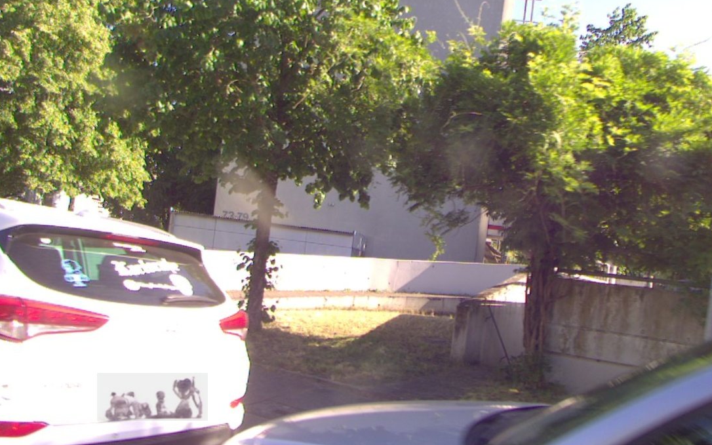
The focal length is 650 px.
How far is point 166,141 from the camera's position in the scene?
11.4 meters

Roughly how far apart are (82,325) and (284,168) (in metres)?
6.83

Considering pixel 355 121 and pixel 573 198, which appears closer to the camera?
pixel 573 198

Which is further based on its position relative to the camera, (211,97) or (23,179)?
(23,179)

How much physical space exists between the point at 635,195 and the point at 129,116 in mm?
6566

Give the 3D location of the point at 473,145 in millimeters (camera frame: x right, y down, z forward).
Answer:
(1386, -862, 7595)

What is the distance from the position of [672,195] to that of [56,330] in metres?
6.78

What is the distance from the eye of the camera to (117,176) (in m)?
19.7

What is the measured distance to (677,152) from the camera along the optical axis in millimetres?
7154

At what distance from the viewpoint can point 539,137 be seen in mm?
6934

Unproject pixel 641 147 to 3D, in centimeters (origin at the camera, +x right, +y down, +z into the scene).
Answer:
(311, -79, 692)

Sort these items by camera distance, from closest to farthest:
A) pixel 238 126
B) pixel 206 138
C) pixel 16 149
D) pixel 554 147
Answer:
pixel 554 147, pixel 238 126, pixel 206 138, pixel 16 149

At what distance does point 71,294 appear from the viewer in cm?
305

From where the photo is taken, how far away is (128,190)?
2016cm

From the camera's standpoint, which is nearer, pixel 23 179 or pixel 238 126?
pixel 238 126

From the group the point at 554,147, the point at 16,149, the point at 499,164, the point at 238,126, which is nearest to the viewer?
the point at 554,147

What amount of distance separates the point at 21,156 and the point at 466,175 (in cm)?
1412

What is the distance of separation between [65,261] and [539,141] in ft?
16.9

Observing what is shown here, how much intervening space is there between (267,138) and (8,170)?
40.0ft

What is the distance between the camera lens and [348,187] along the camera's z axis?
10431 mm

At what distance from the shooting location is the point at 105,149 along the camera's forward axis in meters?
21.5

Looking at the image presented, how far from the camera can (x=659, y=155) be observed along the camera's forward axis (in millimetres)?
7097

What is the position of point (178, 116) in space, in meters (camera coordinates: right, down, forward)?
(-2.77, -1.59, 10.60)
